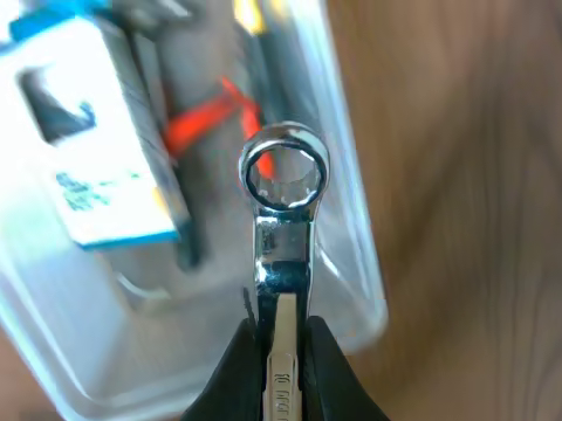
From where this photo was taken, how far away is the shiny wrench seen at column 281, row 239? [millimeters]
84
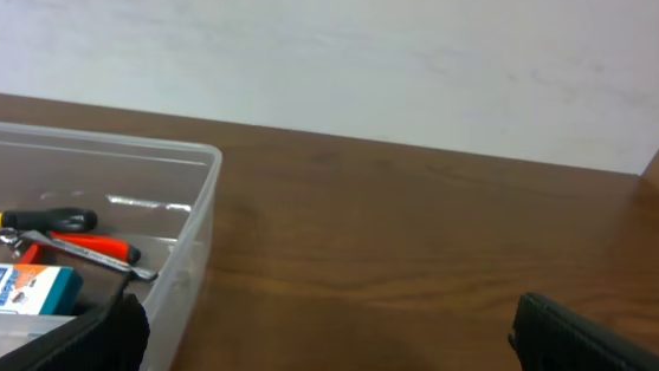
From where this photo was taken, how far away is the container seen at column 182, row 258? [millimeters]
219
